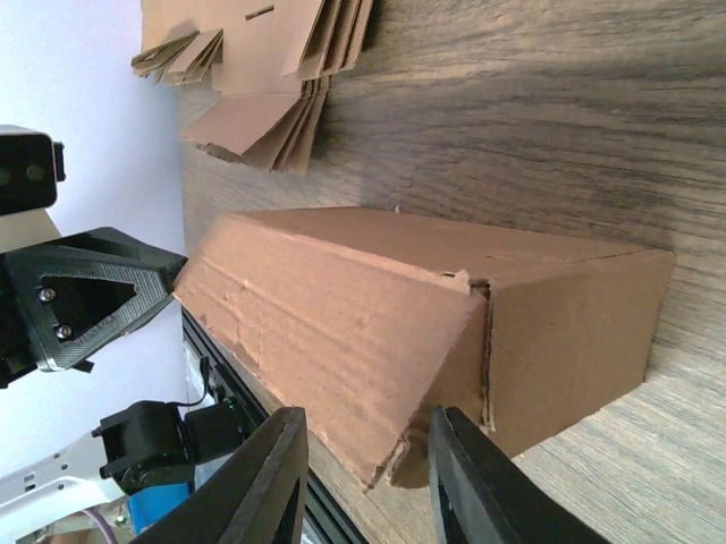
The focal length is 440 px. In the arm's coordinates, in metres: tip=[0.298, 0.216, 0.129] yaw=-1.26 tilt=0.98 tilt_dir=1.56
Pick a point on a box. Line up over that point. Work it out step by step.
Box: pixel (371, 317)
Where the gripper would land: (379, 427)
Gap right in the image ≈ -0.020 m
Gap up in the image ≈ 0.018 m
Image right, in the arm's axes = (cos(yaw), sin(yaw)) = (cos(-1.26), sin(-1.26)) = (0.306, -0.952)
Image up, in the arm's axes = (-sin(yaw), cos(yaw)) = (0.952, 0.306)
Move = gap right × image right + gap up × image up = -0.020 × (0.306, -0.952) + 0.018 × (0.952, 0.306) = (0.011, 0.025) m
Goal = tip + move = (0.298, 0.216) + (0.011, 0.025) = (0.309, 0.241) m
Distance to move = √(0.011² + 0.025²) = 0.027 m
Already lined up (within 0.02 m)? 0.027 ≥ 0.02, so no
